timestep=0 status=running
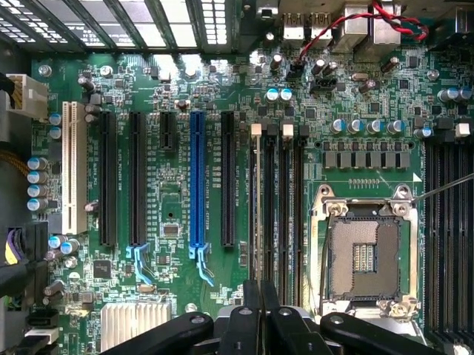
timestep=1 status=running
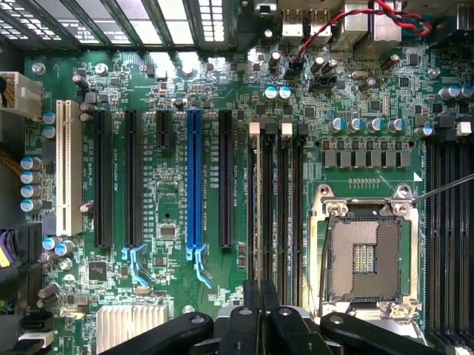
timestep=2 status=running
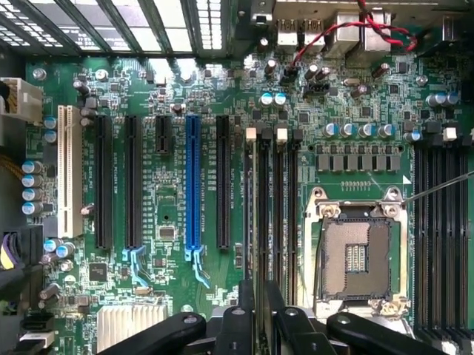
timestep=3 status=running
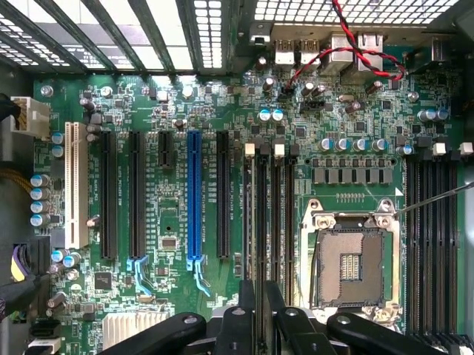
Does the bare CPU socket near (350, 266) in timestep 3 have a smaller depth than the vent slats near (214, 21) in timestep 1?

No

